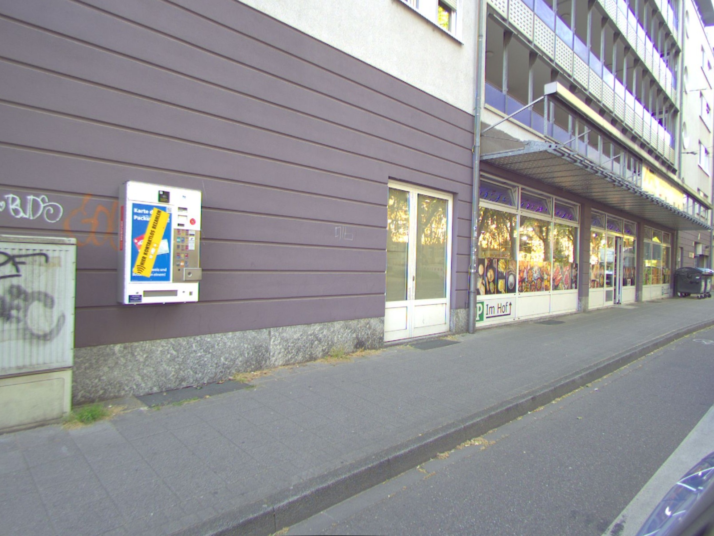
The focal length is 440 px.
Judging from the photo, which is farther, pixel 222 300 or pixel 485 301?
pixel 485 301

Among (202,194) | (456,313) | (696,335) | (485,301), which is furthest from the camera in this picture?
(696,335)

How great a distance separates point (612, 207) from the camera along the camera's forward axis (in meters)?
14.4

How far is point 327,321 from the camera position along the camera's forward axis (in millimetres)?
5782

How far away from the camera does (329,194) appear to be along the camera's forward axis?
5.70 meters

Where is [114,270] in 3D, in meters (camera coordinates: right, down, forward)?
(-2.17, 0.02, 3.86)

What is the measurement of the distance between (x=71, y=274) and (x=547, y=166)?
28.1 feet

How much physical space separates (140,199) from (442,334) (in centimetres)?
538

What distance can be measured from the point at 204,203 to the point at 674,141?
2389cm

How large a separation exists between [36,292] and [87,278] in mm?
547

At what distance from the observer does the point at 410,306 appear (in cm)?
725

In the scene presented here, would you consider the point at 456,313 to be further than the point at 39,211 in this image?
Yes

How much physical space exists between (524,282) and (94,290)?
351 inches

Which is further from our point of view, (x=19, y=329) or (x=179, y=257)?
(x=179, y=257)

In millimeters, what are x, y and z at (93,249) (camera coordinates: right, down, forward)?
(-2299, -154, 3757)

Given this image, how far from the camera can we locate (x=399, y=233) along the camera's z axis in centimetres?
706

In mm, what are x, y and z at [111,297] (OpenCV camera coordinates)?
(-2191, 255, 3846)

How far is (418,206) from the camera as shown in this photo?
24.1ft

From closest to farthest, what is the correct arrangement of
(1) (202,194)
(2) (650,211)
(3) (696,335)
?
(1) (202,194) → (3) (696,335) → (2) (650,211)

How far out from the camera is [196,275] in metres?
4.11

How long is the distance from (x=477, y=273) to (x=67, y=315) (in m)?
6.62

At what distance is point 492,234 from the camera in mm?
28711

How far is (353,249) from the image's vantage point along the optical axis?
19.9 feet
